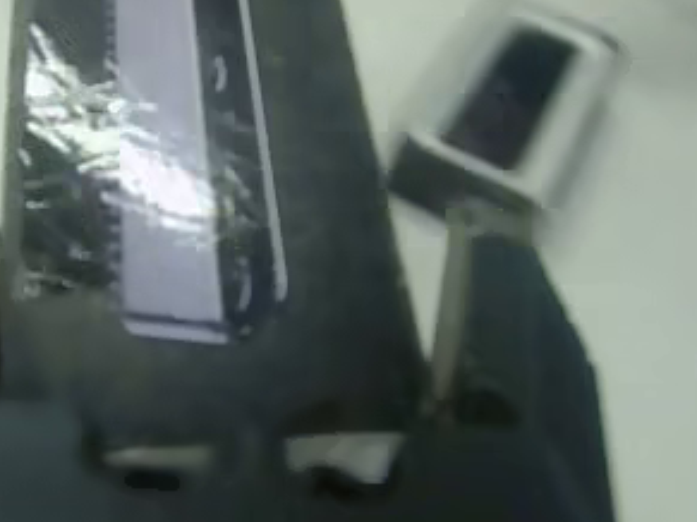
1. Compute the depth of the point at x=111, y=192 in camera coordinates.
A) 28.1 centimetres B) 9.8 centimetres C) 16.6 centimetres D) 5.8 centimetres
B
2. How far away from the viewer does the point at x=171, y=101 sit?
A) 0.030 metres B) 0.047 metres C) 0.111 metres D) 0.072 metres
C
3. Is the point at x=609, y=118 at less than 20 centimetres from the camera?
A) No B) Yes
A
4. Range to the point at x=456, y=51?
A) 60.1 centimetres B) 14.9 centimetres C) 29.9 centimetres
C
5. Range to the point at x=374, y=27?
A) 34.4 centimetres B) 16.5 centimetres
A
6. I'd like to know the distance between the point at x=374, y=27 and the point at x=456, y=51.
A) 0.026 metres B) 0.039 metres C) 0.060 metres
C
